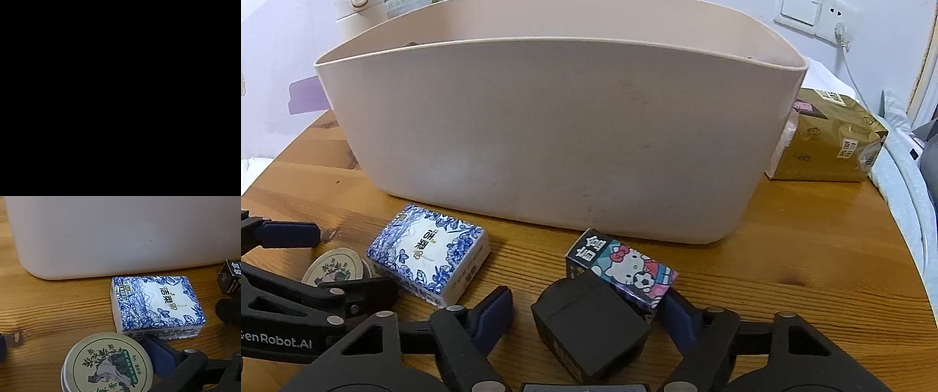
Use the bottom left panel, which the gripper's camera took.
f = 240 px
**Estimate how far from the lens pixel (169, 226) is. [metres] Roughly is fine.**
About 0.16 m.

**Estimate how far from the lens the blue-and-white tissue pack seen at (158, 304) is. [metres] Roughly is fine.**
About 0.16 m.

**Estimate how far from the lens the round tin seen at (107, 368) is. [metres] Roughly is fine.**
About 0.12 m.

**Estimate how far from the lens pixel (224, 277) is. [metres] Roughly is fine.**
About 0.21 m.

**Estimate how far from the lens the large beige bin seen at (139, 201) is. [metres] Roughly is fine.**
About 0.14 m.

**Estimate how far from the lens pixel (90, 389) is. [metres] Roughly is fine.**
About 0.12 m.

